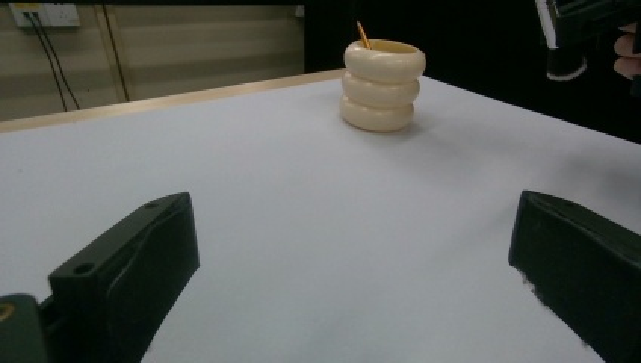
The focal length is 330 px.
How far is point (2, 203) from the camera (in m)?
0.26
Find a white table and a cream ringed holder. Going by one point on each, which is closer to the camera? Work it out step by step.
White table: at (303, 188), depth ≈ 31.3 cm
Cream ringed holder: at (381, 85), depth ≈ 39.6 cm
Depths: 31.3 < 39.6
Closer to the camera: white table
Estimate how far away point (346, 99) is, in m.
0.43
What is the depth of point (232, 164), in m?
0.34
